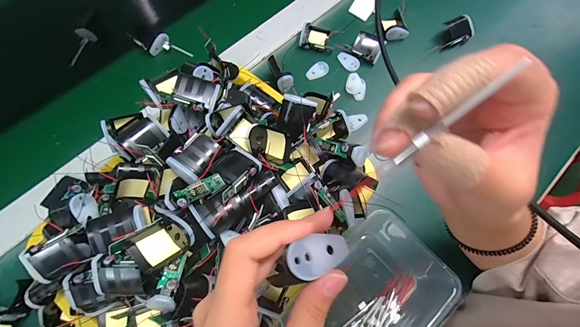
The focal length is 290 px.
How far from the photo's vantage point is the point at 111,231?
0.794 ft

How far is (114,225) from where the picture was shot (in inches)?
9.60

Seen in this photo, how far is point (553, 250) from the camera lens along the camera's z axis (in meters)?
0.230

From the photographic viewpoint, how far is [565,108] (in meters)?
0.388

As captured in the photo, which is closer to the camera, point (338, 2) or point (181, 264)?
point (181, 264)

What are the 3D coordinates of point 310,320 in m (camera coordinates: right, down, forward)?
(0.010, 0.078, 0.144)

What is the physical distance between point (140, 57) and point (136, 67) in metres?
0.016

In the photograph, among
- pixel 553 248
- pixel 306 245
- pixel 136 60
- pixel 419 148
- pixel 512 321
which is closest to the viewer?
pixel 419 148

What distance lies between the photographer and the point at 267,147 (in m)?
0.286

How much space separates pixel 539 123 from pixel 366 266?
0.249 metres

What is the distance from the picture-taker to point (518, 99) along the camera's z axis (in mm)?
120

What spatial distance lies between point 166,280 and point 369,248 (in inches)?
8.87

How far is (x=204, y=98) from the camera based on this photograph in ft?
0.946

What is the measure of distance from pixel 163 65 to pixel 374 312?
1.431 feet

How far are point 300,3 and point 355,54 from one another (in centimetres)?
13.5

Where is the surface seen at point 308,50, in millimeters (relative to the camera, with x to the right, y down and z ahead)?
(29, -171, 436)

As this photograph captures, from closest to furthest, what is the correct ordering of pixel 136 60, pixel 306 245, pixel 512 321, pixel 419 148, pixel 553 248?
pixel 419 148
pixel 306 245
pixel 553 248
pixel 512 321
pixel 136 60

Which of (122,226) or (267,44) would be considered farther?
(267,44)

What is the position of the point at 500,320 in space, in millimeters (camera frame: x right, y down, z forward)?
(200, 149, 275)

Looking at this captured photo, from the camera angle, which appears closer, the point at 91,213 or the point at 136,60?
the point at 91,213

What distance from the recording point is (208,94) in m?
0.291

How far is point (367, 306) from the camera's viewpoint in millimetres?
319

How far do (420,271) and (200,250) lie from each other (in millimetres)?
240
